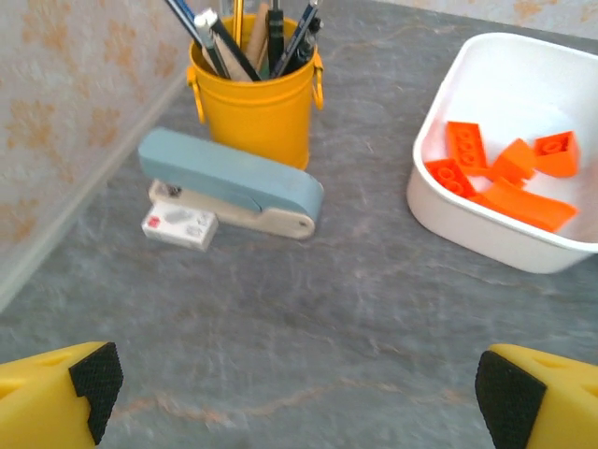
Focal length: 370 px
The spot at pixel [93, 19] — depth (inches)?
Approximately 14.5 in
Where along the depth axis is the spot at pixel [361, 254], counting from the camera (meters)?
Approximately 0.307 m
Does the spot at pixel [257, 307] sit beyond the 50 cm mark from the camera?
No
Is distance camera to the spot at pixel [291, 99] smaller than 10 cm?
No
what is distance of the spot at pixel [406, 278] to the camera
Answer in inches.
Approximately 11.6 in
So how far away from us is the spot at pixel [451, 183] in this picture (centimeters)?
Approximately 31.6 cm
